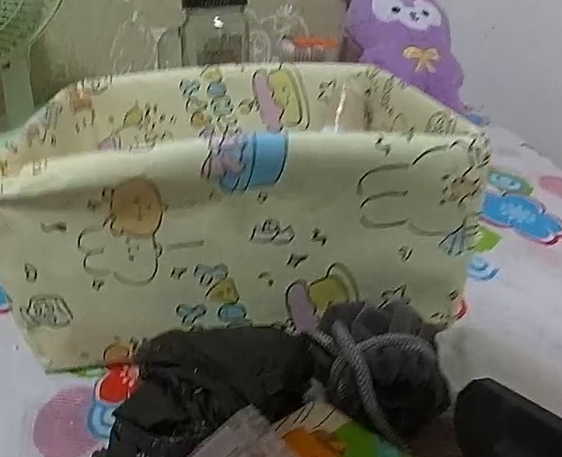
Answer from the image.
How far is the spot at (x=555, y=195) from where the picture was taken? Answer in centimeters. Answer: 38 cm.
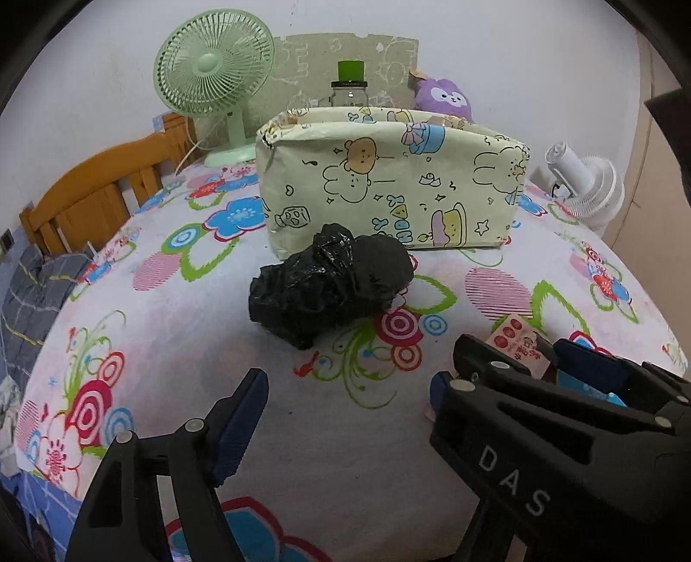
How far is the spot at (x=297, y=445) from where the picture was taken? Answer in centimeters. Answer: 11 cm.
